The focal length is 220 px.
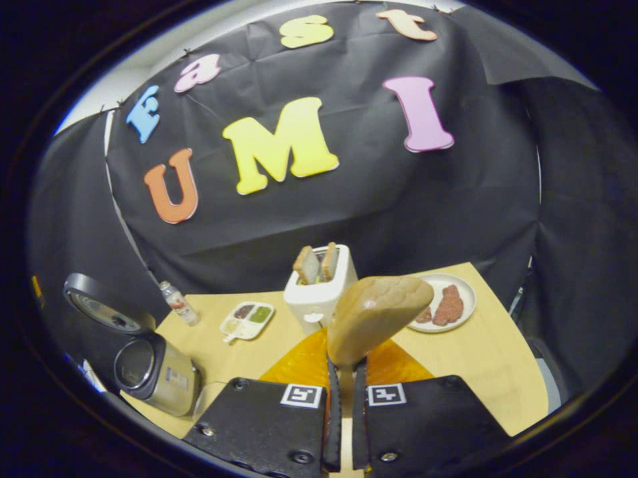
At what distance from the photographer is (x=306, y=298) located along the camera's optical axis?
387 millimetres

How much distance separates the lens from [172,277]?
0.90 metres

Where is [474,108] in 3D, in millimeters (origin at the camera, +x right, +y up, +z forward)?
(509, 520, 443)

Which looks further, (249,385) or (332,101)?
(332,101)

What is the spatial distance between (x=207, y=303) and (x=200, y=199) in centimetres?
46.3

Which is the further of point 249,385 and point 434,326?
point 434,326

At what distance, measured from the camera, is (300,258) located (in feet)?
1.56

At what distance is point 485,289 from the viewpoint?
0.41 meters

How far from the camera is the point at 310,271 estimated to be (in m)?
0.47

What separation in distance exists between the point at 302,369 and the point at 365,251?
659 mm

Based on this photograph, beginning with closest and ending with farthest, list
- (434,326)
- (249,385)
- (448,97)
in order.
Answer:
(249,385) < (434,326) < (448,97)

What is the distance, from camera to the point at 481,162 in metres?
0.52

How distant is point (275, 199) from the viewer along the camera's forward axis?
0.70 meters

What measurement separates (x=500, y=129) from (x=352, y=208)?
2.129 ft

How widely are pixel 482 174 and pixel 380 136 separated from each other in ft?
1.24

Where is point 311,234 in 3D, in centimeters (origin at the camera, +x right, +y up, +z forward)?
(-2.6, 1.6, 72.0)

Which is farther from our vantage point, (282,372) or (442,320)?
(442,320)

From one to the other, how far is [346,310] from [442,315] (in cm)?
42.5

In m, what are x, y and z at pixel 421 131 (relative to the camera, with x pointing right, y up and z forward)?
(0.309, 0.389, 0.533)

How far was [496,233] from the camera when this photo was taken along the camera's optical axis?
23.42 inches

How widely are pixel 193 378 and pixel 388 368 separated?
20.87 inches

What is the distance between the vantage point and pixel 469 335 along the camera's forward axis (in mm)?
313

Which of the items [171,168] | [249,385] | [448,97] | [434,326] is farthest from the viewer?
[171,168]
